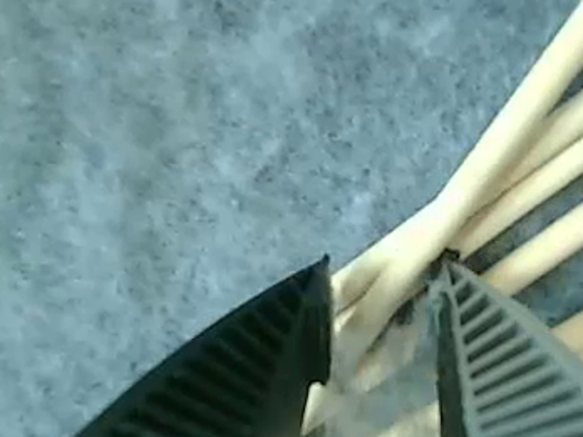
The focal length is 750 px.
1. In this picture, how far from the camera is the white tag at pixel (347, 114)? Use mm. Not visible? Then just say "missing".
missing
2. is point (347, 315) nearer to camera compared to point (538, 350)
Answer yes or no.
no
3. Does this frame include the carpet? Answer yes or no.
yes
